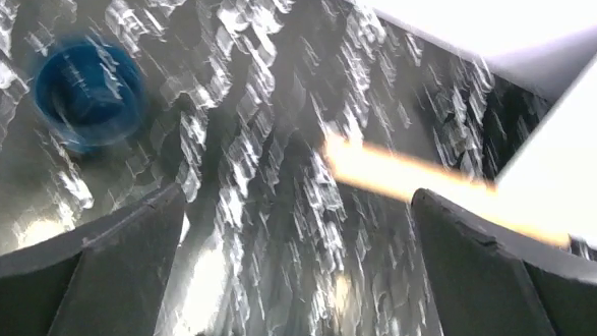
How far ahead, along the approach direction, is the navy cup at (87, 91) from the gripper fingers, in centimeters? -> Approx. 20.7 cm.
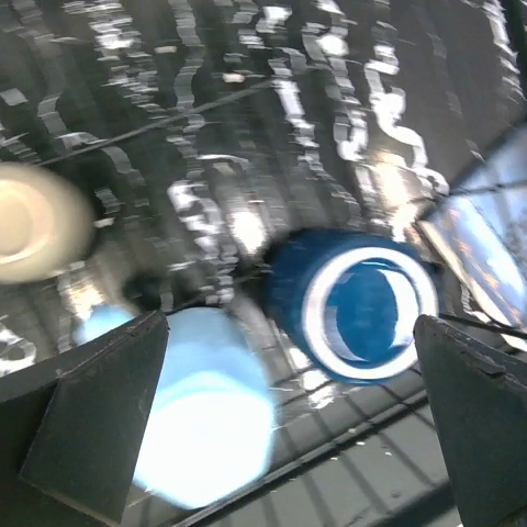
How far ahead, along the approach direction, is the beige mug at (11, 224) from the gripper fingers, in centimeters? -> Approx. 6.8 cm.
